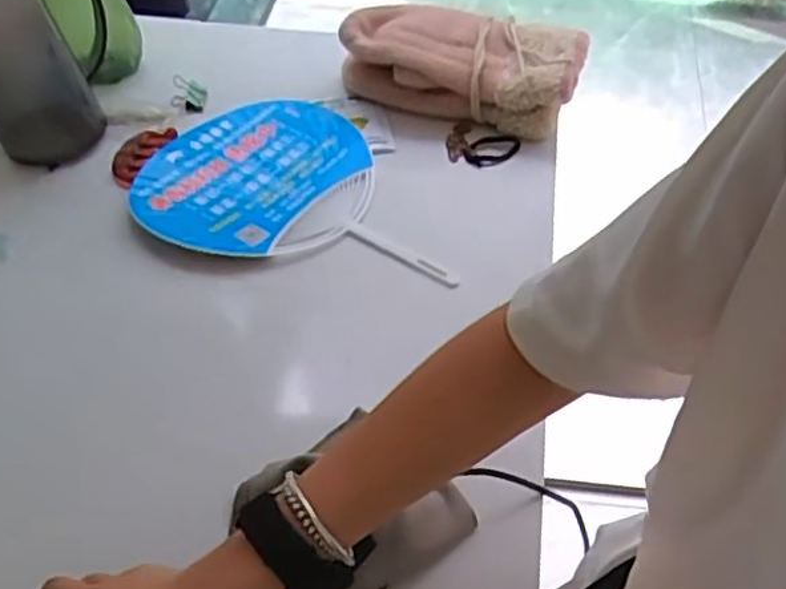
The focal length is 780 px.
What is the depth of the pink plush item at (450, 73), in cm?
78.4
